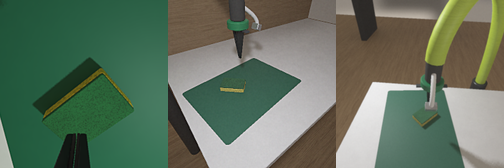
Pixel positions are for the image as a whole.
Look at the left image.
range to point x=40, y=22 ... 213 mm
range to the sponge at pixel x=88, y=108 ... 229 mm
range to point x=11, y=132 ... 279 mm
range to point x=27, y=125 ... 272 mm
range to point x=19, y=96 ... 253 mm
